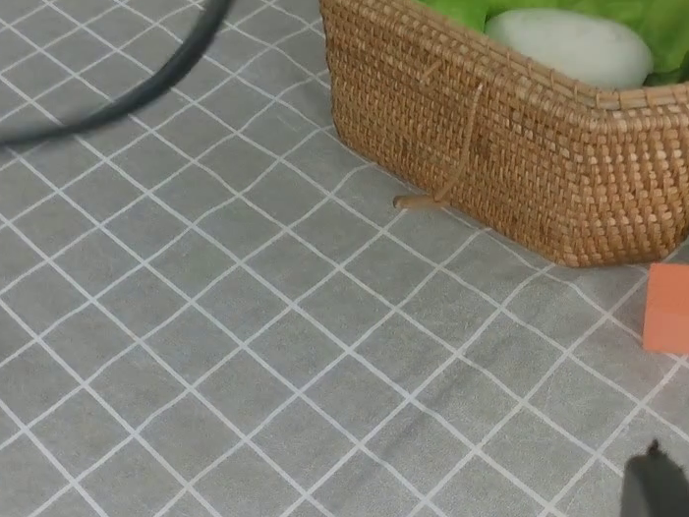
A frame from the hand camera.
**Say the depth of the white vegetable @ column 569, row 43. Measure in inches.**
22.0 inches or so.

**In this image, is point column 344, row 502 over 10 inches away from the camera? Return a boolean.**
True

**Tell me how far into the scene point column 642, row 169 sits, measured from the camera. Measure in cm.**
The depth is 47.1 centimetres.

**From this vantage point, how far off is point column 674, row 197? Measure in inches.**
I'd estimate 19.3 inches.

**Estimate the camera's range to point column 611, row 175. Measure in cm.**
I'd say 47.4 centimetres.

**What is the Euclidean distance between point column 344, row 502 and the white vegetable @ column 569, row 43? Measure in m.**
Close to 0.313 metres.

